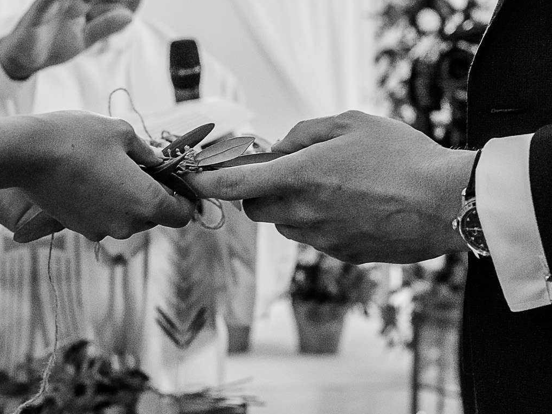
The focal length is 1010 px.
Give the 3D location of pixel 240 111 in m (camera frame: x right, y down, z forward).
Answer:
(-0.07, -0.20, 2.12)

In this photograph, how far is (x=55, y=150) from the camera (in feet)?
3.19

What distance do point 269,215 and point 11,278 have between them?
4.39ft

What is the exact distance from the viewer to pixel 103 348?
2.42 metres

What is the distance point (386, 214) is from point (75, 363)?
138 centimetres

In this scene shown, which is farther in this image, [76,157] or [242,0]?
[242,0]

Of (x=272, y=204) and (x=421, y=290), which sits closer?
(x=272, y=204)

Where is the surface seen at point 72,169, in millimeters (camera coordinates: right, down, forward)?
(-203, -37, 1000)

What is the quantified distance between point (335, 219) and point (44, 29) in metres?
1.18

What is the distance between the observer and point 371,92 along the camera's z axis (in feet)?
26.9

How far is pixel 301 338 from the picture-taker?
6.08m

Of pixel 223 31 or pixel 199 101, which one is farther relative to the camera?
pixel 223 31

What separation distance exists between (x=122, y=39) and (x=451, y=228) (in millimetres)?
1682

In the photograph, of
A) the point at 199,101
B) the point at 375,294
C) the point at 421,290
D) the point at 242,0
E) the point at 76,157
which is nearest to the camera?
the point at 76,157

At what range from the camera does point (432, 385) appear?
4668mm

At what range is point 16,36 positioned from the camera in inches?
83.0

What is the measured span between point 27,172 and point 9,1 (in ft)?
26.0

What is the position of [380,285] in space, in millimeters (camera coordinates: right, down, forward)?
(593, 445, 5874)

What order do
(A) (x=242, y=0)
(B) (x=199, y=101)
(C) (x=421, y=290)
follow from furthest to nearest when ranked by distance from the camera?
1. (A) (x=242, y=0)
2. (C) (x=421, y=290)
3. (B) (x=199, y=101)

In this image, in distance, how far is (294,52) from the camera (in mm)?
8741

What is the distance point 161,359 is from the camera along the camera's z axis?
2.42 meters

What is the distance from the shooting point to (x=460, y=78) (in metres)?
2.70

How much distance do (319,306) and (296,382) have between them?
781 mm
